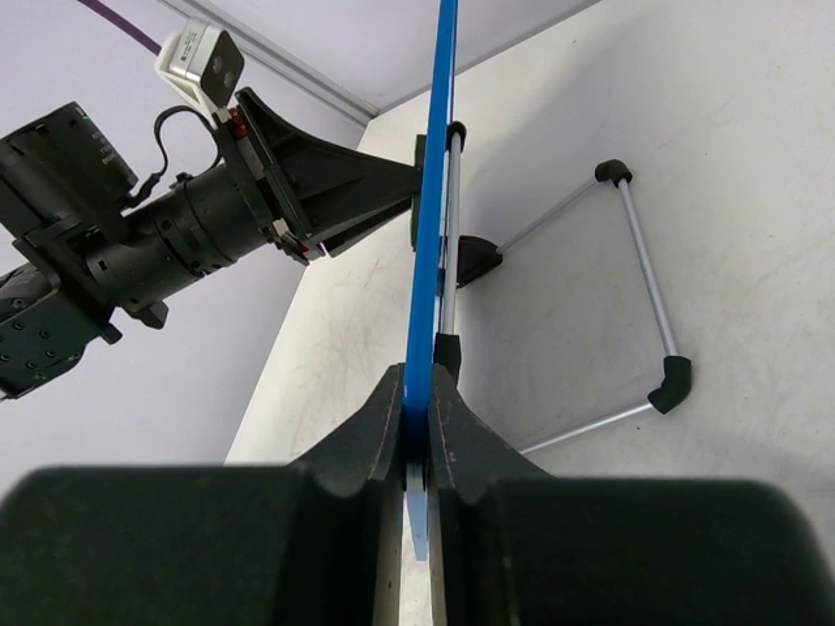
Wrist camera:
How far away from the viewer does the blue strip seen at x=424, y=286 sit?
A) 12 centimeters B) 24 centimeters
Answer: A)
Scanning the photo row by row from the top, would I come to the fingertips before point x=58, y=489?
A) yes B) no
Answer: A)
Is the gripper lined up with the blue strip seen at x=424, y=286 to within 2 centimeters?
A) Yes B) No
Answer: B)
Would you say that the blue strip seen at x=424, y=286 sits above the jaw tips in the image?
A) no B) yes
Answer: B)
